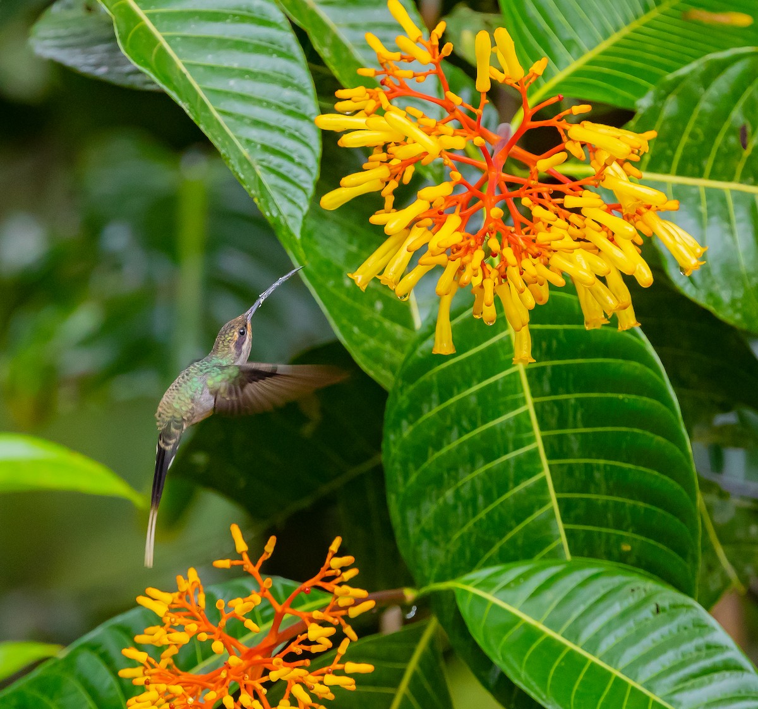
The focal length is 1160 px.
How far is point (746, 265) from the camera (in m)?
0.50
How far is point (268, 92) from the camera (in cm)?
45.0
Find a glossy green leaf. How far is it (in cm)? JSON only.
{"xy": [541, 452], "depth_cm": 48.4}
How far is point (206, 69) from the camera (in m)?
0.45
